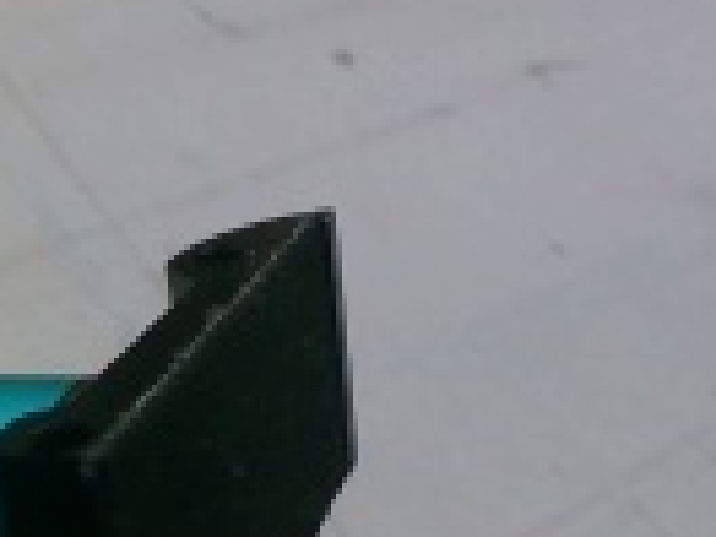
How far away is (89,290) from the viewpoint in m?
0.27

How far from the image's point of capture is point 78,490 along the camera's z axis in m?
0.07

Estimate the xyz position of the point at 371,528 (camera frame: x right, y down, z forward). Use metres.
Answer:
(0.003, 0.046, 0.216)

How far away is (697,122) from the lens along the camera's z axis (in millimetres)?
308

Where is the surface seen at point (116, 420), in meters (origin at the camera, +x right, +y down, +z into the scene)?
(-0.013, 0.009, 0.073)

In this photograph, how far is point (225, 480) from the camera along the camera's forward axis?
0.276 feet

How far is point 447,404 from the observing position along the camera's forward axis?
237 mm

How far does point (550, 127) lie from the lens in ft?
1.01

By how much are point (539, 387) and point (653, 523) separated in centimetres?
3.9

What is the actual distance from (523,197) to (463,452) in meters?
0.08

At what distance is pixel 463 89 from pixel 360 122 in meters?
0.03

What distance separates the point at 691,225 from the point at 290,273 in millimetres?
198

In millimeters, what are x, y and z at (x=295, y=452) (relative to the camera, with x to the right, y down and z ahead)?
(-4, 14, 95)

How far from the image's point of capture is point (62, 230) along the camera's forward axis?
0.28 metres

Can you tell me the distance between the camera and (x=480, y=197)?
28.7cm

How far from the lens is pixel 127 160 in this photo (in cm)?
30.5
